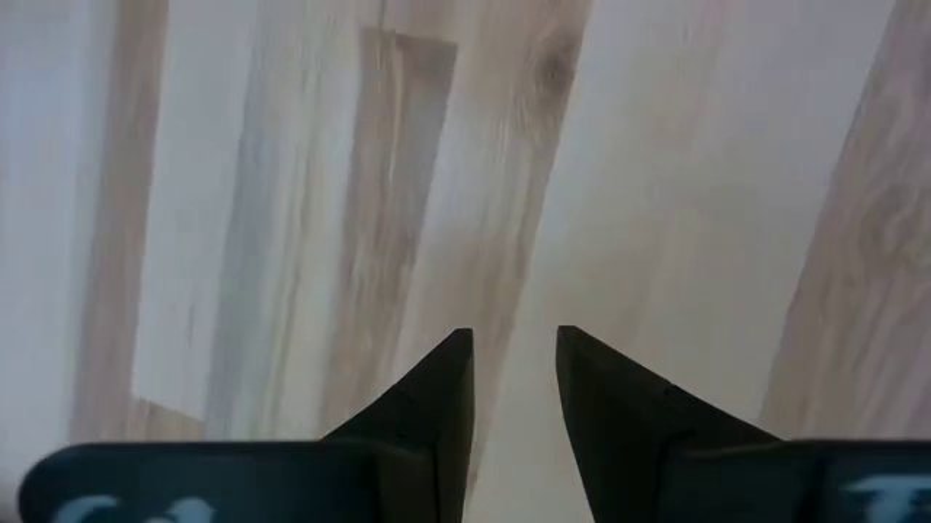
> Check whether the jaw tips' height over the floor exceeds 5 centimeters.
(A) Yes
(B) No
A
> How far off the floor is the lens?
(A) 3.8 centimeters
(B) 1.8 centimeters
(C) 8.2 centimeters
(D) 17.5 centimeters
D
